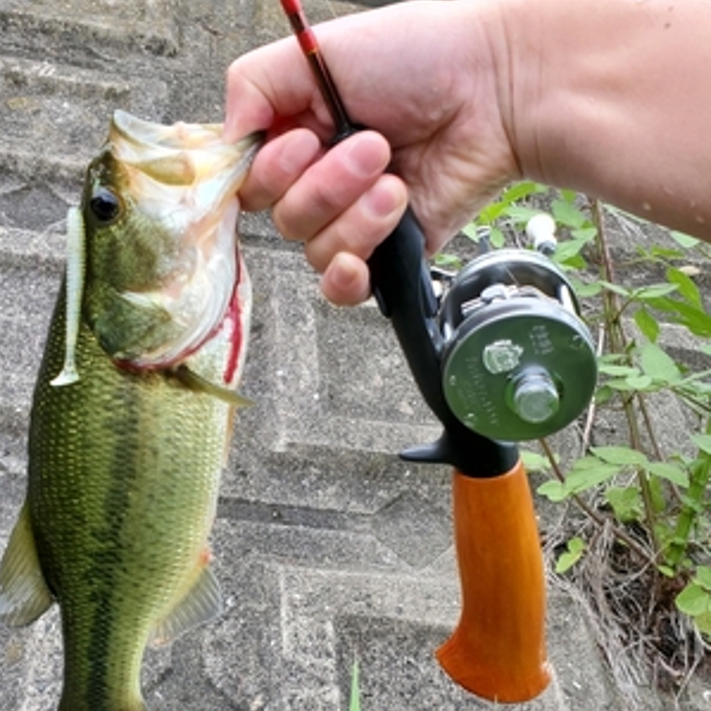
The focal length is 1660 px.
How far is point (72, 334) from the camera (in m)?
0.606
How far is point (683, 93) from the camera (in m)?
0.638
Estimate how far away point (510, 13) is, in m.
0.675
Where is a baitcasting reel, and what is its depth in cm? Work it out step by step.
Location: (514, 343)
Opposite edges: (521, 438), (529, 222)
Size in pixels = sqrt((529 - 521)^2 + (438 - 222)^2) = 216 px
Real size ≈ 7.5 cm
Distance = focal length * real size / size in pixels = 1660 * 7.5 / 216 = 57.6 cm
